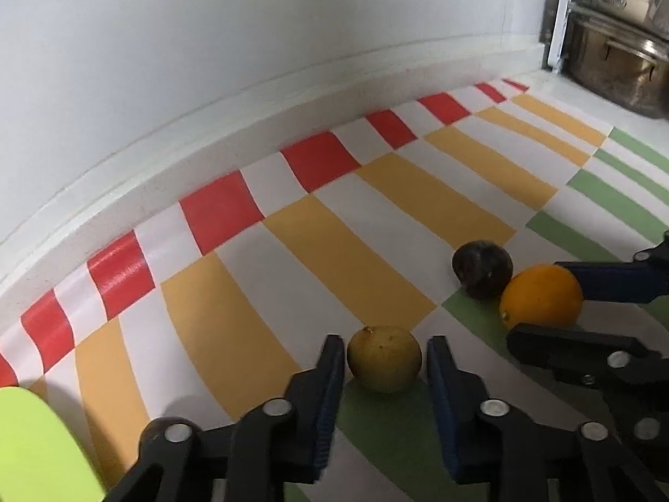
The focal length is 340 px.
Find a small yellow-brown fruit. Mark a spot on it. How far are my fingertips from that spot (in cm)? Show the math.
Where the fingertips would meet: pixel (384, 347), depth ≈ 13.1 cm
Small yellow-brown fruit: pixel (384, 365), depth ≈ 10.9 cm
Ahead = object depth − fingertip depth = 10.9 − 13.1 = -2.2 cm
Right of the fingertips ≈ 0.0 cm
Down from the fingertips ≈ 0.1 cm
Straight-line distance = √(ahead² + right² + down²) = √((-2.2)² + 0.0² + 0.1²) = 2.2 cm
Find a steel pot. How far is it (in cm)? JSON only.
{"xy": [624, 71], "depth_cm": 32.2}
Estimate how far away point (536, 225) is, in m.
0.18
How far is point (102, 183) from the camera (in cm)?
13.7
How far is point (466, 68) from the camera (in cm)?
29.9
